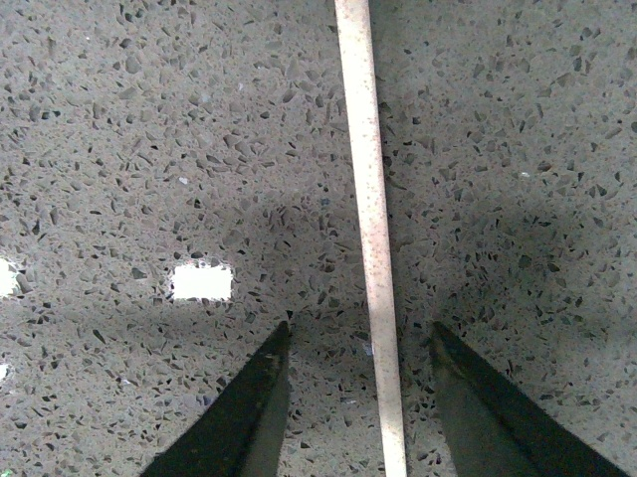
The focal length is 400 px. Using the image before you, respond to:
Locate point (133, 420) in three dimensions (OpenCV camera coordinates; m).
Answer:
(-0.052, 0.050, 0.111)

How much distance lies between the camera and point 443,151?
94mm

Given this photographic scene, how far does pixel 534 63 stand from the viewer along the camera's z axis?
0.09m

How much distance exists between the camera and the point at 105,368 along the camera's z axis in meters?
0.11

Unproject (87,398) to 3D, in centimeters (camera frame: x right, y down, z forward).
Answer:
(-6.5, 4.4, 11.0)

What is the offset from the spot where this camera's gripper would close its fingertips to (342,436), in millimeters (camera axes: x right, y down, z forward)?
(-1, 31, 8)

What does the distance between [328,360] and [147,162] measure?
68mm

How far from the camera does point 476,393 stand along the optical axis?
7.5cm

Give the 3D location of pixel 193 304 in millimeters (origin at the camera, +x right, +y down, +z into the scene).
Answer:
(-33, 16, 104)

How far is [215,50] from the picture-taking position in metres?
0.09

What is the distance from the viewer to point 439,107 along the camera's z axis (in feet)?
0.30

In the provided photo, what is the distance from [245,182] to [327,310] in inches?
1.52

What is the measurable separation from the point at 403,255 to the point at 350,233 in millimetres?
14

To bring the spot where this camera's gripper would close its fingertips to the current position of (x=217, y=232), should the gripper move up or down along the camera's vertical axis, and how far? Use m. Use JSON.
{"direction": "up", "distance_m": 0.025}

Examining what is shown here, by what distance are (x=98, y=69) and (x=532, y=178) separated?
0.11m

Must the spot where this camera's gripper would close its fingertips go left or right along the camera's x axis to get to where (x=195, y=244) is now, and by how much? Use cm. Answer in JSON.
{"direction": "left", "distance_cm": 3.9}

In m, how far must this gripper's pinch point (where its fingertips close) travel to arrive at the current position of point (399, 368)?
0.02

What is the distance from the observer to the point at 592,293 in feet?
0.33

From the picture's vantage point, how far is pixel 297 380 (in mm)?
106

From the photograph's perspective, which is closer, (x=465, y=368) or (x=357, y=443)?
(x=465, y=368)

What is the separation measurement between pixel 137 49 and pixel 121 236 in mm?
46

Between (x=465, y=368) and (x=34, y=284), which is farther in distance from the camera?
(x=34, y=284)

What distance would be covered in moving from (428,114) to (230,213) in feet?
0.17

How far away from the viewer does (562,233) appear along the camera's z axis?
9.7cm
